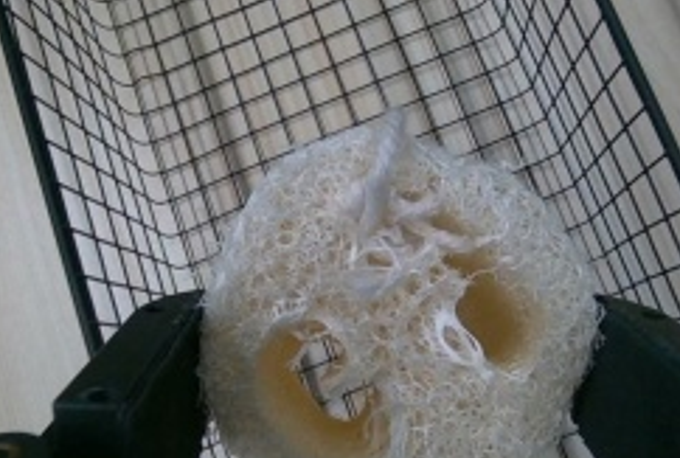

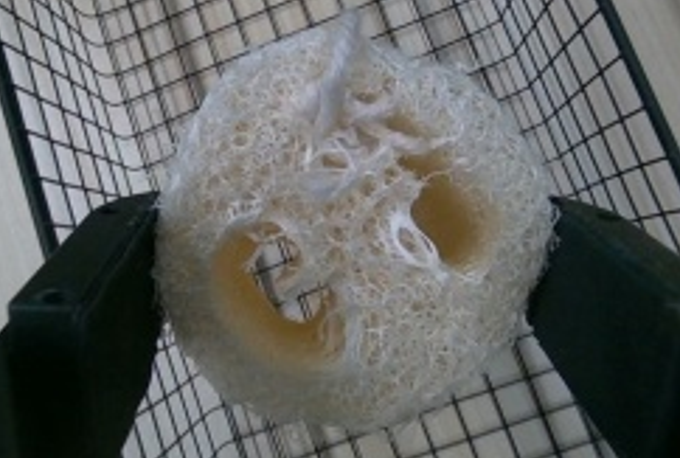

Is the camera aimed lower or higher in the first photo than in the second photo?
higher
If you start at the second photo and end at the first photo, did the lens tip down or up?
up
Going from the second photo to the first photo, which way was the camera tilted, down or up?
up
